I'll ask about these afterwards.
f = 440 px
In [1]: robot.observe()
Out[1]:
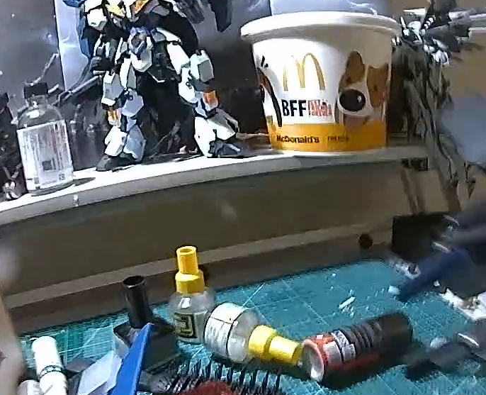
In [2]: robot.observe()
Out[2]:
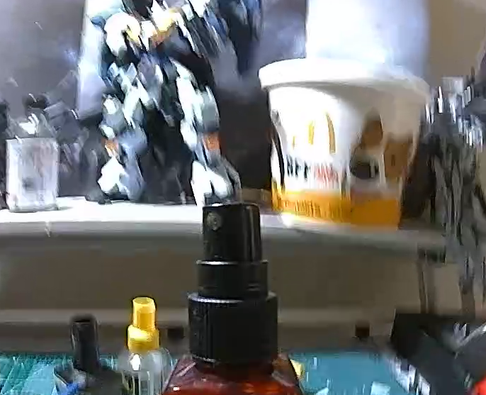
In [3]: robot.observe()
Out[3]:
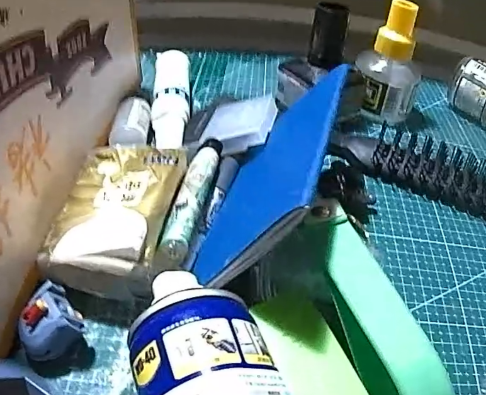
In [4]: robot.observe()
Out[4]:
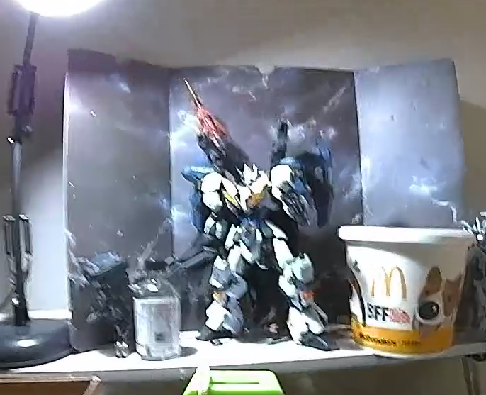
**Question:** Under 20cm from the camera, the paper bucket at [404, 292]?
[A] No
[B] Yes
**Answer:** A

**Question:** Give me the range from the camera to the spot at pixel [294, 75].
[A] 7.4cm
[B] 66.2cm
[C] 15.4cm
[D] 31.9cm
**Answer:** B

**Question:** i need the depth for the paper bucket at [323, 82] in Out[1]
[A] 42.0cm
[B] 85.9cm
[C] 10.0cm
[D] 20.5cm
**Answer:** A

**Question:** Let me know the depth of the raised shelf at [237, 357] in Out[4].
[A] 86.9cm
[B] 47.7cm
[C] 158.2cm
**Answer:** B

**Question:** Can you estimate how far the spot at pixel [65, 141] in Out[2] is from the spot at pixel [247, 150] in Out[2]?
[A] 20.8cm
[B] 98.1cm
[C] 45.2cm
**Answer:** A

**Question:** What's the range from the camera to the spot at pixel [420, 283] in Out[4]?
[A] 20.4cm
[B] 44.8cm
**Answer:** B

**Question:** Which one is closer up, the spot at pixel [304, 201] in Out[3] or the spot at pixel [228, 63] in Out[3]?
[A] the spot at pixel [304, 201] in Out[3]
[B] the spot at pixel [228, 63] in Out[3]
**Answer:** A

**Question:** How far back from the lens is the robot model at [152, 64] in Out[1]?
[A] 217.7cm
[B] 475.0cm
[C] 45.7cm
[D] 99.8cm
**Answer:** C

